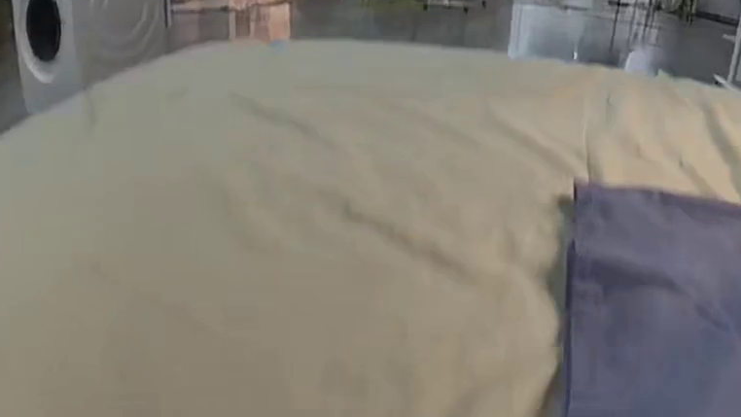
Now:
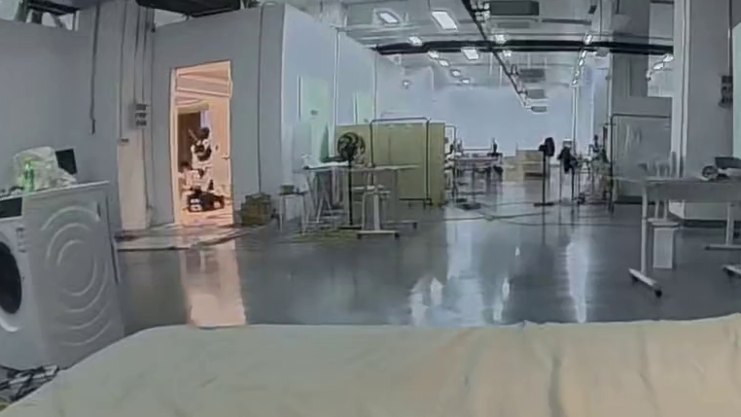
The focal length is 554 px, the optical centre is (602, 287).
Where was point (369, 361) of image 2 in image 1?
[482, 74]
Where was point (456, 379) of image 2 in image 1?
[595, 102]
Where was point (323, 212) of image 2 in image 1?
out of view
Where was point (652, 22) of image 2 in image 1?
out of view
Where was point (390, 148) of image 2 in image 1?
out of view
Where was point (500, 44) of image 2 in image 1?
out of view
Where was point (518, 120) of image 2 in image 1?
out of view
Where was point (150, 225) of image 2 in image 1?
out of view
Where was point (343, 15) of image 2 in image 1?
out of view
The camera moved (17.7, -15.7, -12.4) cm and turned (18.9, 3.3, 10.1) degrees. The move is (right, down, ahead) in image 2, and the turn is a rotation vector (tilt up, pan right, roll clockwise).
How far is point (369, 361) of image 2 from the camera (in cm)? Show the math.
Match in image 1: (482, 74)
Lens distortion: too large to triangulate
Estimated depth ≈ 101.4 cm
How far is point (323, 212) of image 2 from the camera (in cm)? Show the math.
Match in image 1: out of view, so can't triangulate
Estimated depth ≈ 619.3 cm
